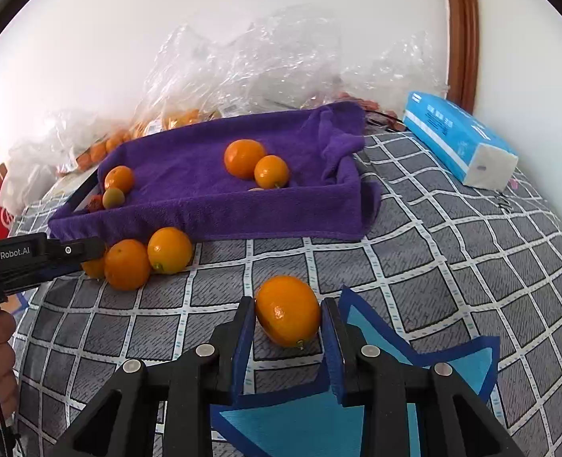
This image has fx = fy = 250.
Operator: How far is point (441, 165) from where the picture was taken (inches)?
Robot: ~8.8 inches
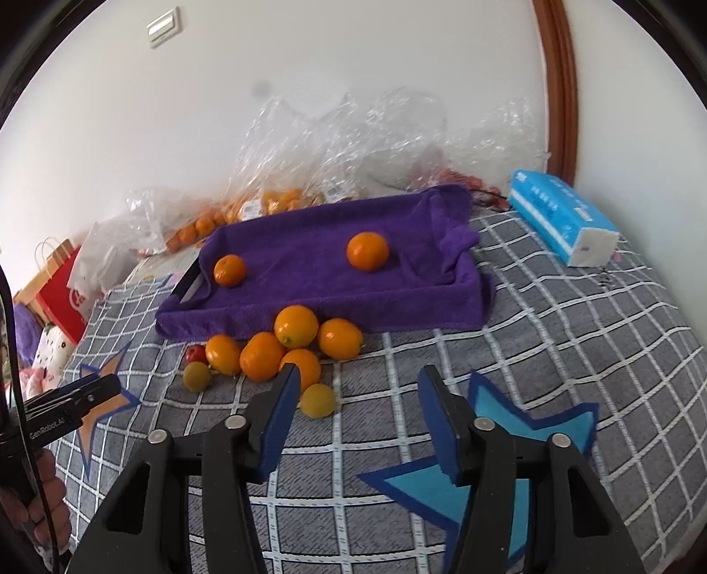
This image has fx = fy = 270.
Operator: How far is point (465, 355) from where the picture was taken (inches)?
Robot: ~7.6 inches
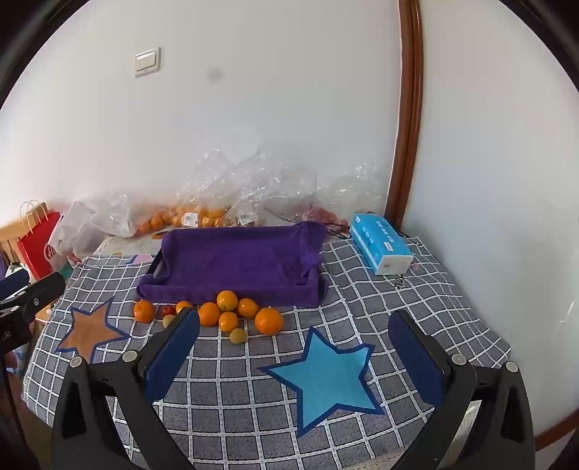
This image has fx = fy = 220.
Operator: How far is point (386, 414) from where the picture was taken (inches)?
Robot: ~8.3 inches
